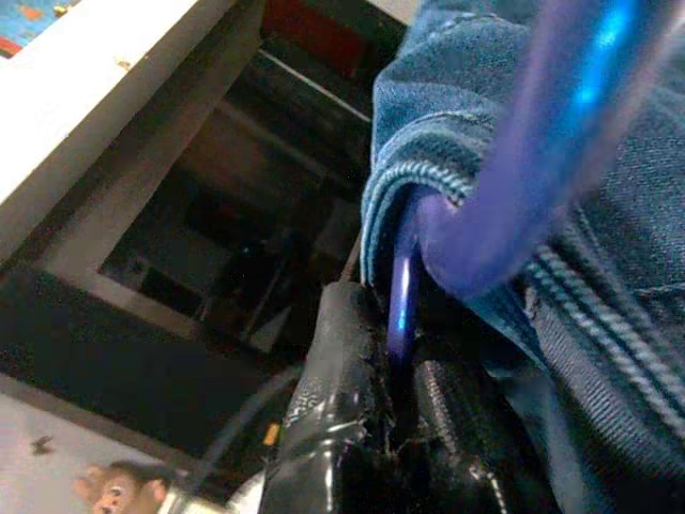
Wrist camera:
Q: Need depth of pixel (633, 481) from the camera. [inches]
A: roughly 2.5 inches
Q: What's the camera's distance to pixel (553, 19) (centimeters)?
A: roughly 6.4 centimeters
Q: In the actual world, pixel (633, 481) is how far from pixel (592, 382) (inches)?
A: roughly 0.6 inches
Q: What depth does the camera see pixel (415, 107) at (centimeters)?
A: roughly 10.5 centimeters
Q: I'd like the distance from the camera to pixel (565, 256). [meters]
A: roughly 0.067 meters
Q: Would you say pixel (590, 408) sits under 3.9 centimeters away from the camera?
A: no
